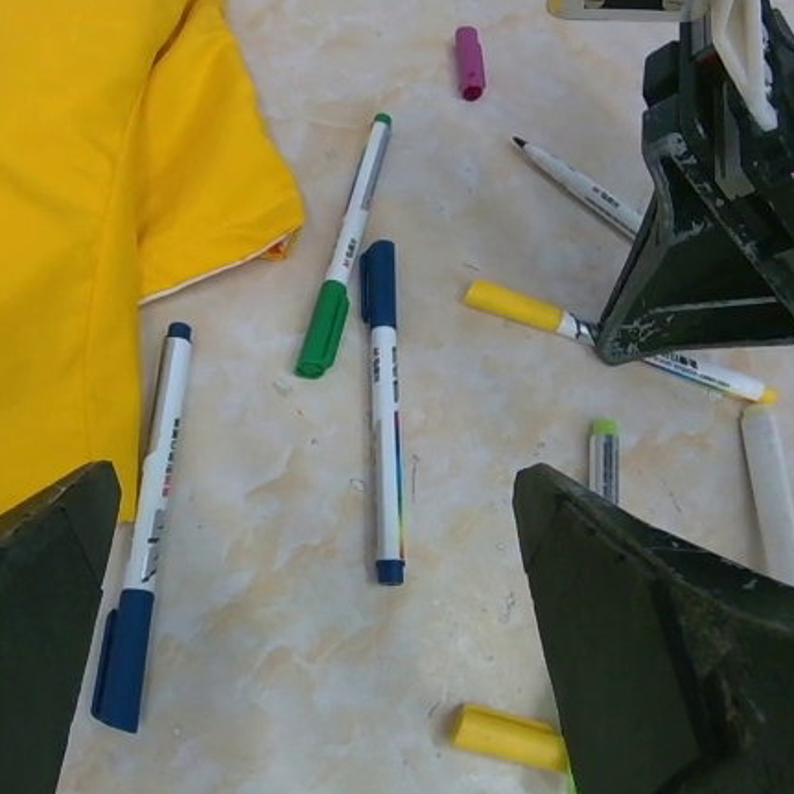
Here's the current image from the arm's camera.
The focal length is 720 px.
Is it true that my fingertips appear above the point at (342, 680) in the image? Yes
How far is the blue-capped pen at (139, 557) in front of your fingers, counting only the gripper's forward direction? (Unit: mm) Approximately 27 mm
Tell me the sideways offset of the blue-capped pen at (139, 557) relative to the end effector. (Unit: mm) Left: 58 mm
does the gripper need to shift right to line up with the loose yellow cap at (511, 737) Yes
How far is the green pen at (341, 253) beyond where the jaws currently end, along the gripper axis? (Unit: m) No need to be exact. Approximately 0.15 m
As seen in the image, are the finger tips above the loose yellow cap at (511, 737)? Yes
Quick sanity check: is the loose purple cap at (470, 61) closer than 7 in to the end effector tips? No
